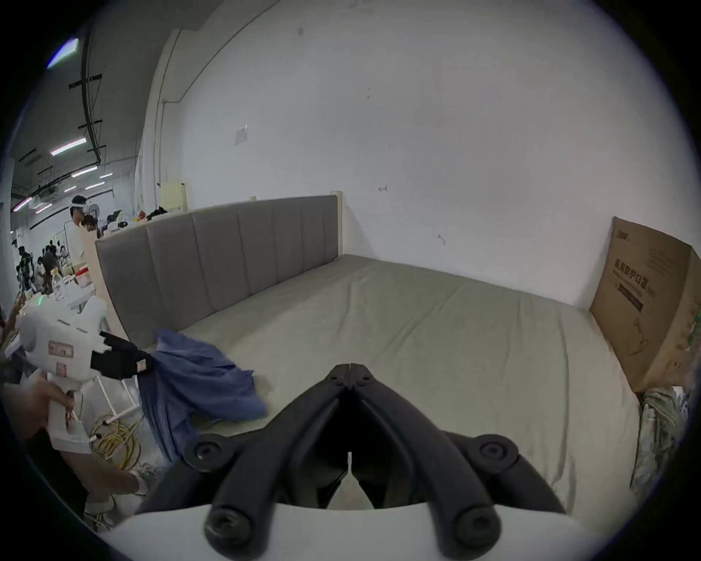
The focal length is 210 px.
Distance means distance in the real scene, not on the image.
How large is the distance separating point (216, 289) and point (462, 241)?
106.5 cm

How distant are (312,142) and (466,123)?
907mm

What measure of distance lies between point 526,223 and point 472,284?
1.292 feet

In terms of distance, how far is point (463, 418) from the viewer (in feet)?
0.99

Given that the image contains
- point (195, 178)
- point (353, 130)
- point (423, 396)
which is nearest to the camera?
point (423, 396)

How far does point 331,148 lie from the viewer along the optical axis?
107.2cm

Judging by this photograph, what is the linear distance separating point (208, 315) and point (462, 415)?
792mm

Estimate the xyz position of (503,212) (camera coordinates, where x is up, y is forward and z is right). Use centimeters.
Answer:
(31.0, 74.0, 69.2)

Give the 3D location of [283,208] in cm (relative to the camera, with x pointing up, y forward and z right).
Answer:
(30.2, 80.6, -28.2)

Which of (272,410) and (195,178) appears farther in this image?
(195,178)

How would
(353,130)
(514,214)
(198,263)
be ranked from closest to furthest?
(198,263) → (514,214) → (353,130)

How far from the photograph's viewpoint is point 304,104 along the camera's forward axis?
3.376 feet

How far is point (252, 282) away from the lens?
2.489ft

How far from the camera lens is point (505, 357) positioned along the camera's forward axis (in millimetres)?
429

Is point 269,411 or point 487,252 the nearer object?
point 269,411

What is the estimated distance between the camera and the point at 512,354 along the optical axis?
1.428ft

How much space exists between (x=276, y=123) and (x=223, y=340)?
1514 millimetres

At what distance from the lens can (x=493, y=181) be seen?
2.348 ft

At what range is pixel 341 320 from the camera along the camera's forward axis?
62.3 cm

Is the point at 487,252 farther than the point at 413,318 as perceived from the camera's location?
Yes

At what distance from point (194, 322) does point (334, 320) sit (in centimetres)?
48.9

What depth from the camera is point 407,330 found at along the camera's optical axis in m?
0.57

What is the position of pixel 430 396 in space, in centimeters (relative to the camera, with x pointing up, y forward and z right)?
(-23.6, 36.3, 16.4)
